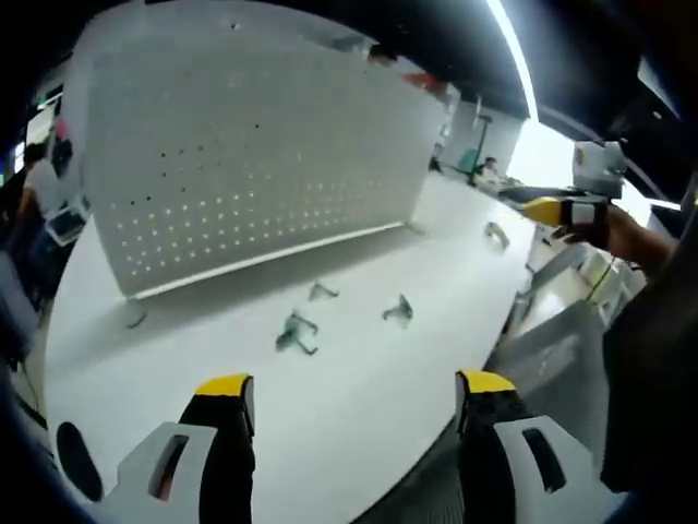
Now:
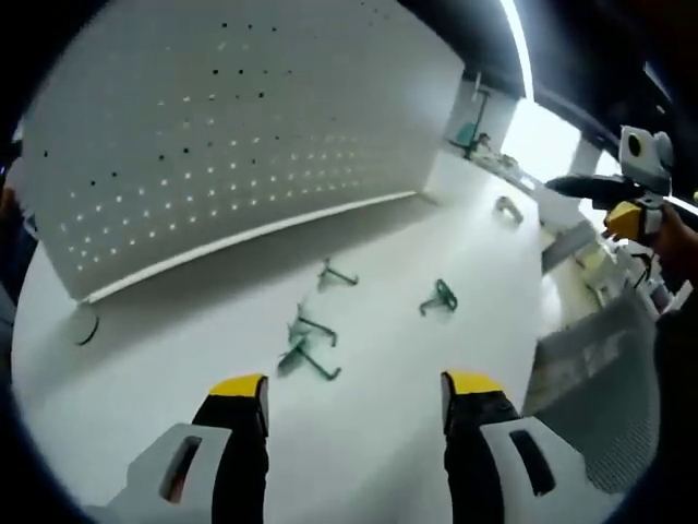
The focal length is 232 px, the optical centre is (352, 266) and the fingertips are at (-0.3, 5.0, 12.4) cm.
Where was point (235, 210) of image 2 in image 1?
[238, 244]
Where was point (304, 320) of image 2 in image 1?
[296, 316]
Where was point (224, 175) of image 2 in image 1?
[232, 219]
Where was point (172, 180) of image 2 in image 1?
[193, 223]
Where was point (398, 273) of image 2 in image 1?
[371, 290]
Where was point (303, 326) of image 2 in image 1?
[295, 320]
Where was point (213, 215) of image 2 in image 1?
[223, 247]
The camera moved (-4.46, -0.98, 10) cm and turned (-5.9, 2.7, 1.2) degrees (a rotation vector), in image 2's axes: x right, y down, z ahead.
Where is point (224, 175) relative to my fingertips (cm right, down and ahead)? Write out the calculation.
Match in image 1: (232, 219)
Lens distortion: too large to triangulate
Estimated depth ≈ 20.4 cm
Right of the camera ≈ -13.5 cm
Down from the camera ≈ -9.6 cm
From the fingertips = (right, down, depth) − fingertips = (-13.5, -9.6, 20.4) − (-0.3, 5.0, 12.4) = (-13.2, -14.6, 8.0) cm
Would the fingertips close on that exact spot? no
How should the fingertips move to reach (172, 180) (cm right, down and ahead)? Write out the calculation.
Match in image 1: (193, 223)
Lens distortion: too large to triangulate
Estimated depth ≈ 16.3 cm
Right of the camera ≈ -17.3 cm
Down from the camera ≈ -8.3 cm
From the fingertips = (right, down, depth) − fingertips = (-17.3, -8.3, 16.3) − (-0.3, 5.0, 12.4) = (-17.0, -13.3, 3.9) cm
Would the fingertips close on that exact spot? no
